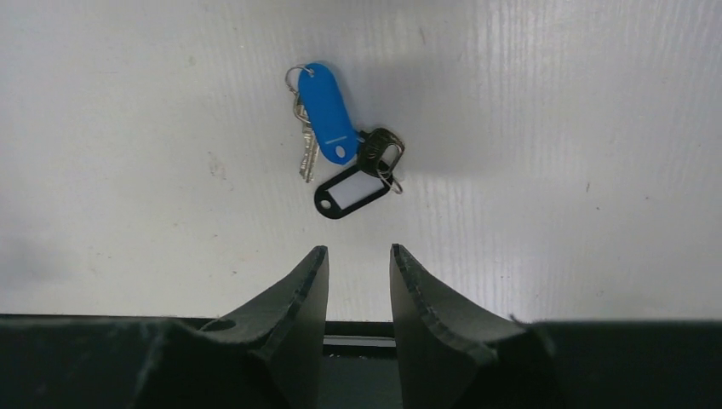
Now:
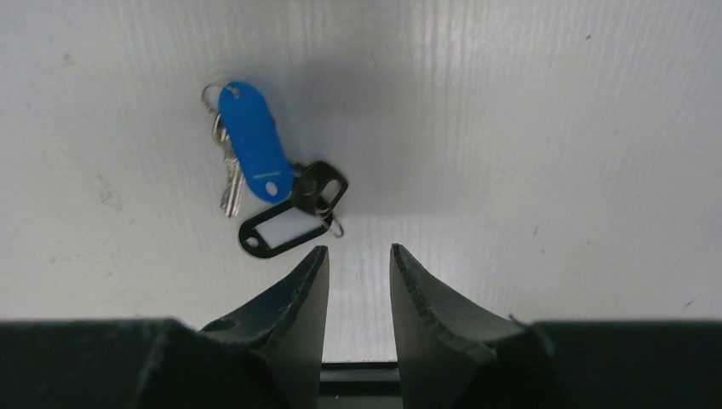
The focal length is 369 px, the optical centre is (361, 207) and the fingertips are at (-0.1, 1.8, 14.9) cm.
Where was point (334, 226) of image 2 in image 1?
[394, 186]
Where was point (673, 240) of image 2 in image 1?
out of view
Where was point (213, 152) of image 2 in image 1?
[294, 126]
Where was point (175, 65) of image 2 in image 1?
[265, 56]
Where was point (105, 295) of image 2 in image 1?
[211, 254]
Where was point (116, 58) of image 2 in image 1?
[224, 56]
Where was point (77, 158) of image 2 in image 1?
[194, 138]
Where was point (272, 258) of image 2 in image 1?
[342, 218]
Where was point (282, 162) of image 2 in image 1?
[349, 130]
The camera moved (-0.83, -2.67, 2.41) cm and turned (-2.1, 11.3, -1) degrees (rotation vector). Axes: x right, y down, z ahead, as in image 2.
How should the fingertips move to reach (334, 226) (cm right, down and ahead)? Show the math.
In image 1: (394, 186)
Lens distortion: small
Without the rotation = (394, 186) rotated by (2.1, -11.3, 1) degrees = (321, 172)
Shift in y = 172 − 226 = -54 px
Pixels from centre = 172 − 207 = -35 px
Depth = (focal length × move down − pixels from centre × move ahead) / shift = (369 × (-2.67) − (-35) × 2.41) / (-54) = (-985.23 − (-84.35)) / (-54) = -900.88 / (-54) = 16.7 cm
Right of the camera = (x − centre x) × depth / focal length = (334 − 361) × 16.7 / 369 = -1.2 cm
Down from the camera = (y − centre y) × depth / focal length = (226 − 207) × 16.7 / 369 = 0.9 cm
From the fingertips = (right, down, depth) − fingertips = (-1.2, 0.9, 16.7) − (-0.1, 1.8, 14.9) = (-1.1, -0.9, 1.8) cm
Between the fingers? no
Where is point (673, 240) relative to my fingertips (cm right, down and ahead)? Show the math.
In image 1: out of view, so can't triangulate
Depth by eye ≈ 17.3 cm
Right of the camera ≈ 14.8 cm
Down from the camera ≈ 1.6 cm
From the fingertips = (right, down, depth) − fingertips = (14.8, 1.6, 17.3) − (-0.1, 1.8, 14.9) = (14.9, -0.2, 2.4) cm
Between the fingers? no
